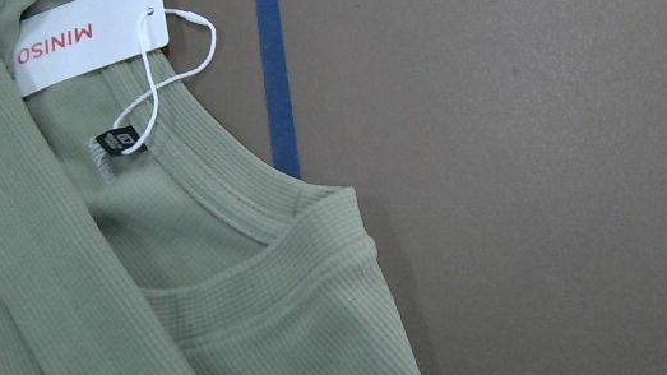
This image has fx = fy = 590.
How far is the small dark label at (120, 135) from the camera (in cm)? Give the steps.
Physical span ≈ 1.4 cm
Edges: (104, 150), (130, 127)
Span in the image = √((130 - 104)² + (150 - 127)²) = 35 px
Distance from the camera = focal length · physical span / span in the image = 590 · 1.4 / 35 = 23.6 cm
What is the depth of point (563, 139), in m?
0.21
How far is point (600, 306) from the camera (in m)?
0.18
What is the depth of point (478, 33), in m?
0.23
